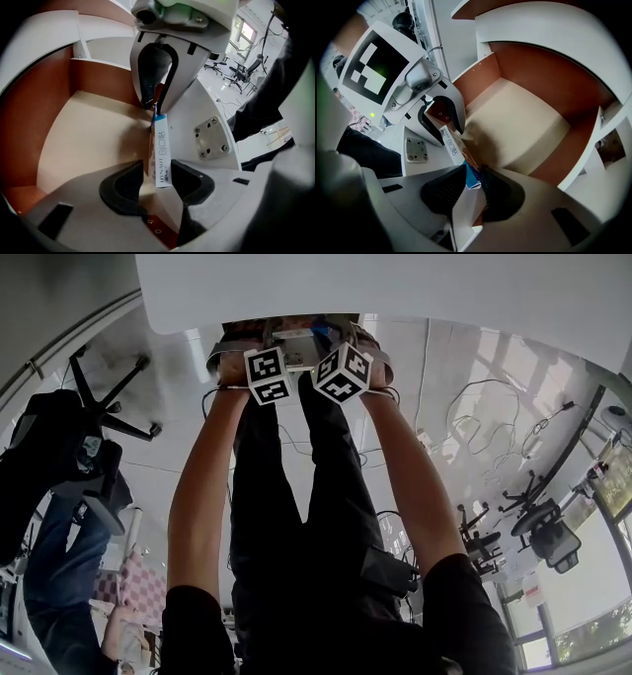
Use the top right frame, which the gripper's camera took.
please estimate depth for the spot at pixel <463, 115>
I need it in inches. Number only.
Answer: 5.5
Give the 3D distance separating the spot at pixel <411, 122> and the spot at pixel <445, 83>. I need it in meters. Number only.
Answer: 0.082
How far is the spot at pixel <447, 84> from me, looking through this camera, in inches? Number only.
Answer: 4.2
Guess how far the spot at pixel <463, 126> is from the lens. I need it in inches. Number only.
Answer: 5.9
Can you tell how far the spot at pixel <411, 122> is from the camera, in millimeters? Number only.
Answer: 92
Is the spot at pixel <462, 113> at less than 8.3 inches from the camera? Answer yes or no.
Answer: yes
